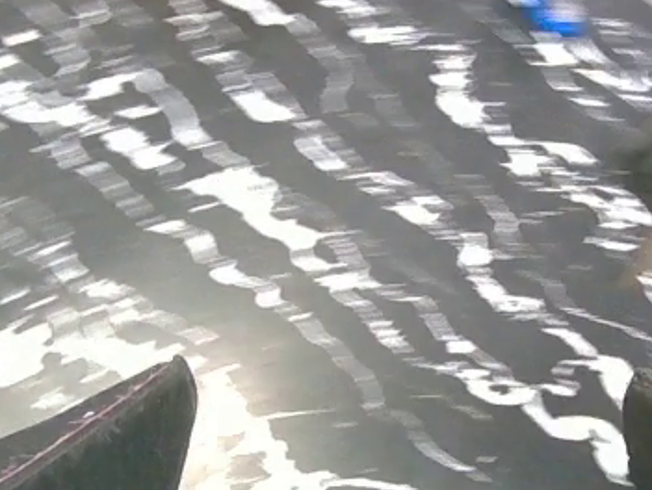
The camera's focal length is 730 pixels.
Depth of the spot at pixel (415,435) from the viewer? Give it in m. Leave out the unit.
Answer: 0.33
What depth does the camera see the spot at pixel (296,342) at? Give it in m. Leave out the unit.
Answer: 0.34
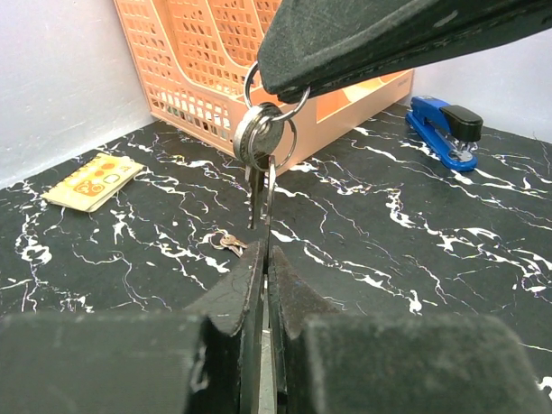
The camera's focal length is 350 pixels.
Depth of the spot at pixel (294,84) from the viewer? Give it in m. Leave out the unit.
Answer: 0.09
What depth does the camera see the spot at pixel (299,299) at? Give it in m. Leave out the unit.
Answer: 0.09
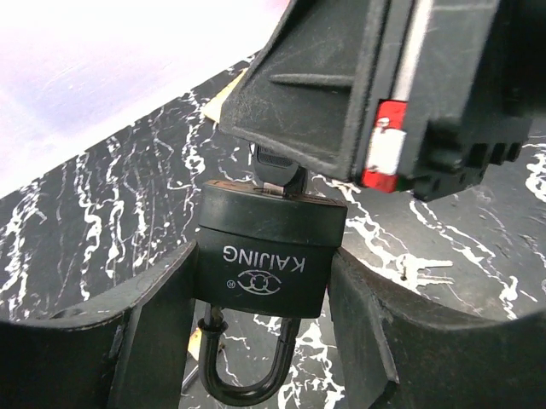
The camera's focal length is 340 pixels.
Depth of the spot at pixel (148,83) from the viewer? Give it in m. Leave out the unit.
Answer: 0.56
What depth does the camera see the spot at pixel (200,253) at? Give it in m. Leave out the unit.
Answer: 0.13
